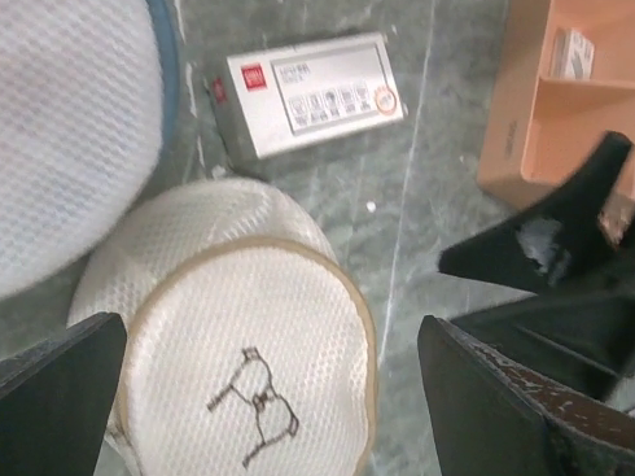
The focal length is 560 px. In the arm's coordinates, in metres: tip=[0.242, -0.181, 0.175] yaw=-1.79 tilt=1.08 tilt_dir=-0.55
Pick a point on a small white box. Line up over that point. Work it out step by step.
Small white box: pixel (303, 94)
Spot straight below the gripper: (144, 318)
Error right in the image ≈ 0.089 m
Error up in the image ≈ 0.127 m
Image right, in the arm's axes = (cos(yaw), sin(yaw)) = (cos(-1.79), sin(-1.79)) = (-0.217, -0.976)
Image up, in the arm's axes = (-sin(yaw), cos(yaw)) = (0.976, -0.217)
Move = error right × image right + error up × image up = 0.089 × (-0.217, -0.976) + 0.127 × (0.976, -0.217) = (0.105, -0.114) m
Goal = tip + move = (0.242, -0.181) + (0.105, -0.114) = (0.347, -0.295) m
Distance to move = √(0.105² + (-0.114)²) = 0.155 m
Lined up before moving (within 0.02 m)? 0.155 ≥ 0.02, so no
